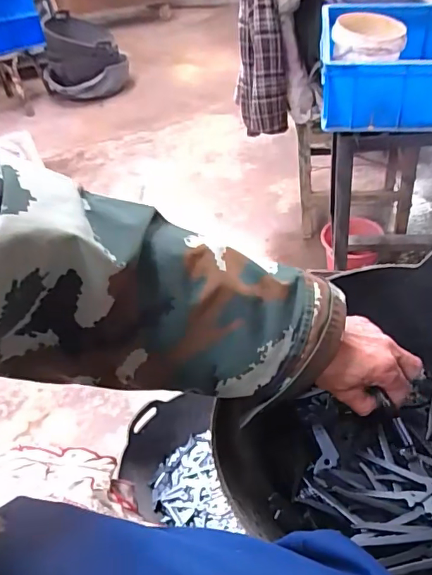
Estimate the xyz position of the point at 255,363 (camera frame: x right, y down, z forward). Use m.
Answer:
(0.032, 0.064, 0.378)

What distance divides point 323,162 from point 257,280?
197.9cm

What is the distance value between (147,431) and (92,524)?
97.2 cm

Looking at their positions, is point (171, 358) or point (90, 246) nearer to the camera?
point (90, 246)

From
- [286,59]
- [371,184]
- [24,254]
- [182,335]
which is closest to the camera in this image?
[24,254]

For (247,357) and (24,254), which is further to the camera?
(247,357)

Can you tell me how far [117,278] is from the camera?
1.078ft

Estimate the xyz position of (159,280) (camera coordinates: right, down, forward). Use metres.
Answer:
(-0.039, -0.002, 0.351)

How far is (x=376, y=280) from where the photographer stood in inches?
21.97

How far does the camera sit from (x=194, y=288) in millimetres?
358

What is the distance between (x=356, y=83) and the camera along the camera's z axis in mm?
1054

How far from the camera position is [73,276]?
0.320 m

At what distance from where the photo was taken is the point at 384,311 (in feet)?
1.914

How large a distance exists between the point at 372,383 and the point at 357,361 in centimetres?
2.8

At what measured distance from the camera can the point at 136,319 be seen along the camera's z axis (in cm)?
35.4

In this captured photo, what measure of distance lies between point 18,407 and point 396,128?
1376mm

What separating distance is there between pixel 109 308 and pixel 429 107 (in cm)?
98.8

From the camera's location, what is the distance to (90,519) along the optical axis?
0.290 metres

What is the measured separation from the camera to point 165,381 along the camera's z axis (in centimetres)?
38.7

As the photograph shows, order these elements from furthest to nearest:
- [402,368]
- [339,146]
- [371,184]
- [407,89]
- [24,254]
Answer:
[371,184]
[339,146]
[407,89]
[402,368]
[24,254]

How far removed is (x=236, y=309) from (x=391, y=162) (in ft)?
5.594

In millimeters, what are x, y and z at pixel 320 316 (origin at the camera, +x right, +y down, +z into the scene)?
(88, 26, 388)

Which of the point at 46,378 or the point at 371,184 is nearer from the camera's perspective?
the point at 46,378
